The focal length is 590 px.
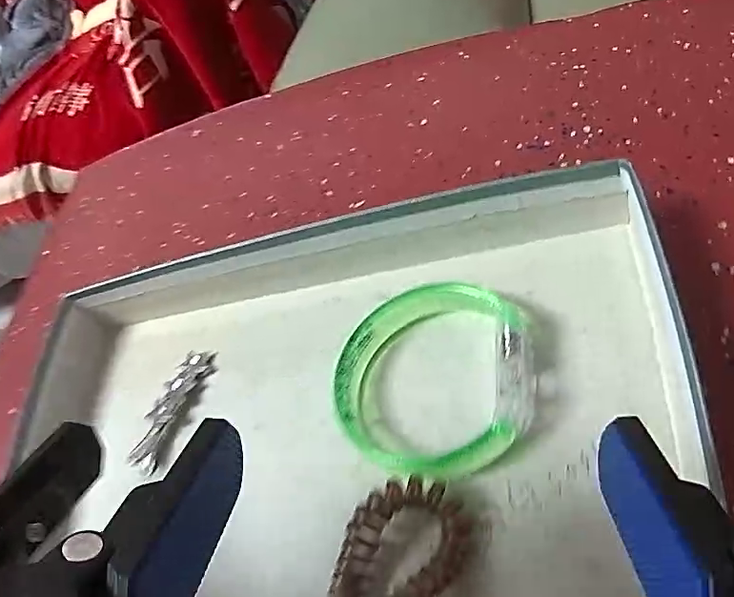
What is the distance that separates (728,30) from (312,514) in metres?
0.323

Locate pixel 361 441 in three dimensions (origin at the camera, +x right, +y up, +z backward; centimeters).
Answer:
(-0.2, -4.9, -20.0)

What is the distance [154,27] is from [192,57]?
6.7 centimetres

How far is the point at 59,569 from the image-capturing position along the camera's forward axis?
0.230 feet

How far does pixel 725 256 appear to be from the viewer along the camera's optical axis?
195mm

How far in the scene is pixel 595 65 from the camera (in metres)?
0.284

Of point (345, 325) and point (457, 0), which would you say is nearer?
point (345, 325)

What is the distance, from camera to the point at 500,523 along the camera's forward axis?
17.6 cm

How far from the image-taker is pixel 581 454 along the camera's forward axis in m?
0.178

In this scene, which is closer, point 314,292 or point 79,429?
point 79,429

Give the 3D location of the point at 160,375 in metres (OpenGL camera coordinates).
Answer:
(-0.103, -0.039, -0.280)

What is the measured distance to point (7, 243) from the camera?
1.102 meters

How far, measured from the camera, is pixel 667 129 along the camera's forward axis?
0.240 meters

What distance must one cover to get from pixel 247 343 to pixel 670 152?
0.695 ft

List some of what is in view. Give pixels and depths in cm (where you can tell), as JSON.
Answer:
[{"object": "brown bead bracelet", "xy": [405, 555]}, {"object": "shallow cream tray", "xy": [593, 325], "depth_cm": 20.1}, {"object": "green bangle", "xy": [424, 379]}]

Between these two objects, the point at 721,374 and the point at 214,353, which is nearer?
the point at 721,374

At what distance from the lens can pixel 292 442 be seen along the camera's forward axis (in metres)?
0.226

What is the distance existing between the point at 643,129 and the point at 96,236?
14.20 inches
